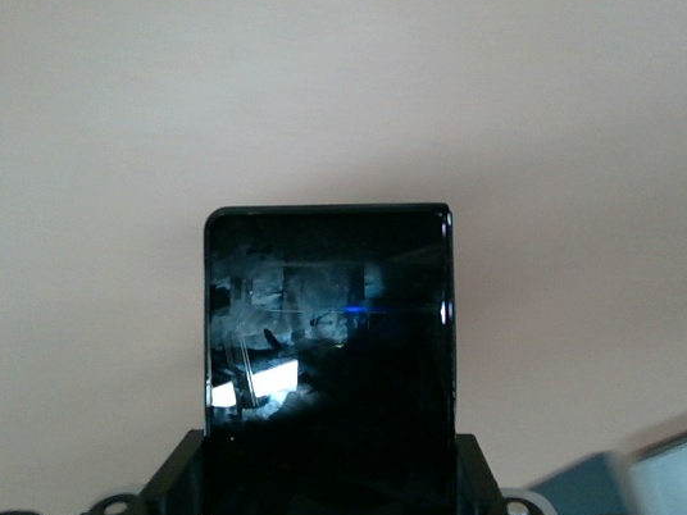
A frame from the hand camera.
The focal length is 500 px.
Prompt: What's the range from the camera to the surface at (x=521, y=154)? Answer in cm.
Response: 31.1 cm.

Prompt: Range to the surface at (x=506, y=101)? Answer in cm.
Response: 30.4 cm.

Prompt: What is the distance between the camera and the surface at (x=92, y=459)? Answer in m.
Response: 0.344 m.

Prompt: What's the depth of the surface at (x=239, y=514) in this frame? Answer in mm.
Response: 138 mm.

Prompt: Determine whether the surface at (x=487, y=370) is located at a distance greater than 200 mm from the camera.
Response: Yes.

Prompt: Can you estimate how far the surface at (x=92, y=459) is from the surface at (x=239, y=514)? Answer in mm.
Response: 259 mm.

